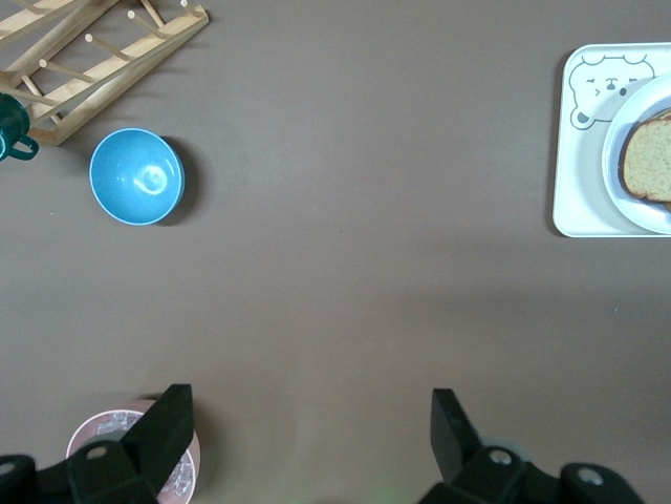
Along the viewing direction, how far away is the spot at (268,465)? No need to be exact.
0.69 m
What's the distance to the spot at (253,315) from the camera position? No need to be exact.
0.65 m
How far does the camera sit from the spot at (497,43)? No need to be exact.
0.57 m
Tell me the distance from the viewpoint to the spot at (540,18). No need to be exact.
0.56 m
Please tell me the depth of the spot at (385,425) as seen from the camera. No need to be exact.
0.67 m
